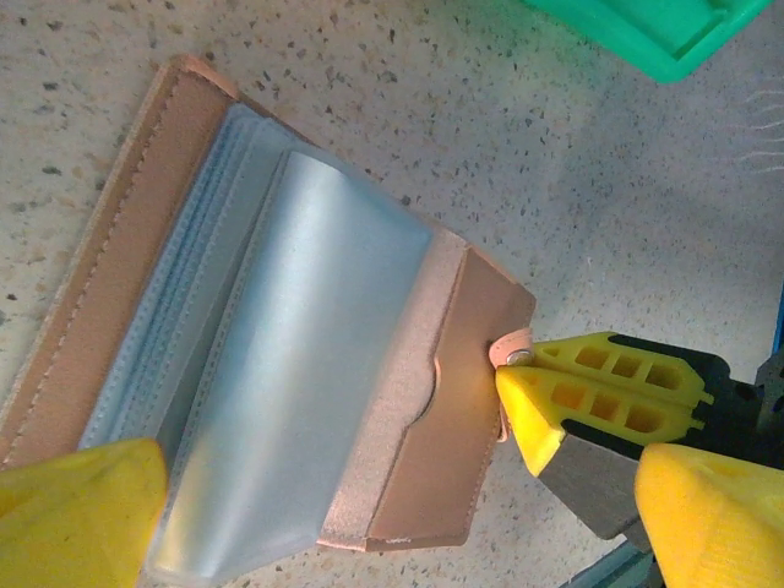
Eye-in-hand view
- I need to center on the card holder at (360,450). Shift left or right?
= left
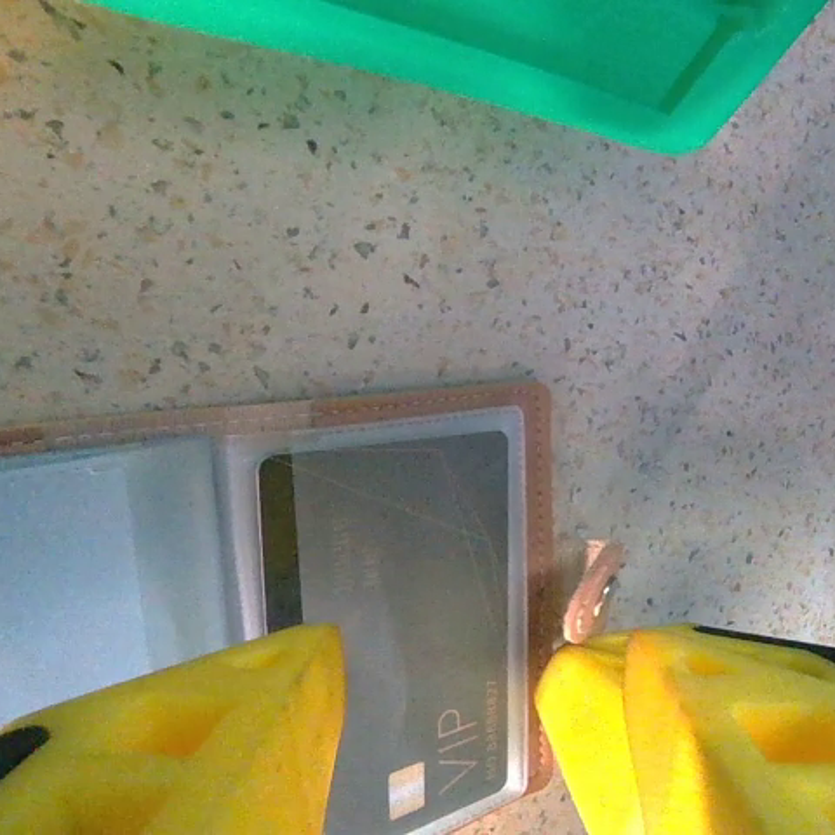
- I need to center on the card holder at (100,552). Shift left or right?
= left
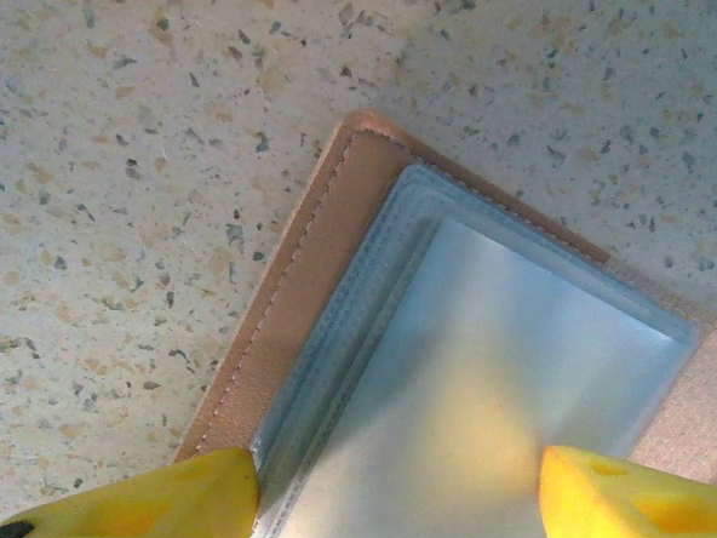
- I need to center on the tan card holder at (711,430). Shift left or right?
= right
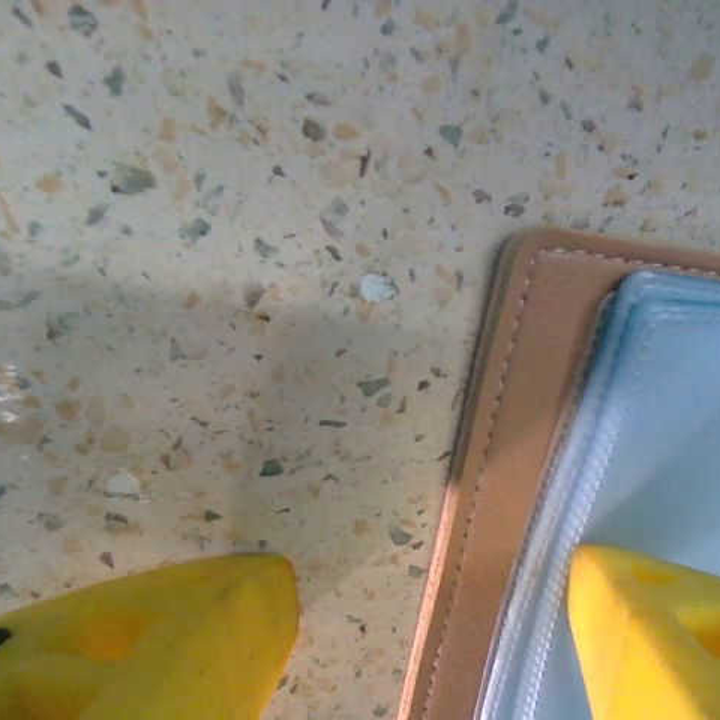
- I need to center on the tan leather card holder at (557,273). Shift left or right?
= right
